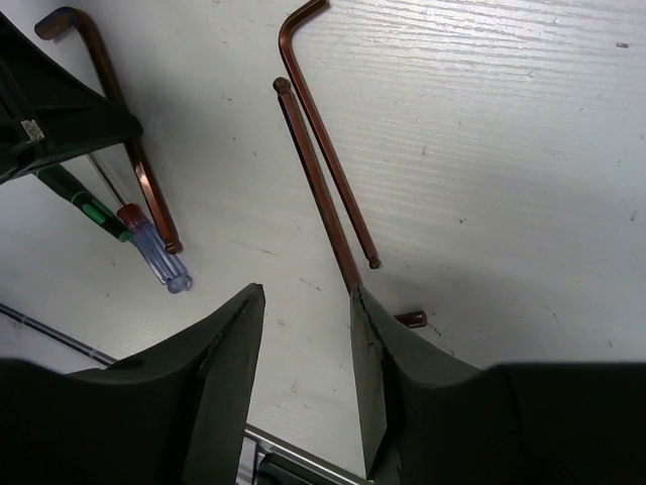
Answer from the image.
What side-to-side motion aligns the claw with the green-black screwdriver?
20.3 cm left
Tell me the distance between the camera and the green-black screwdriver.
30.3 cm
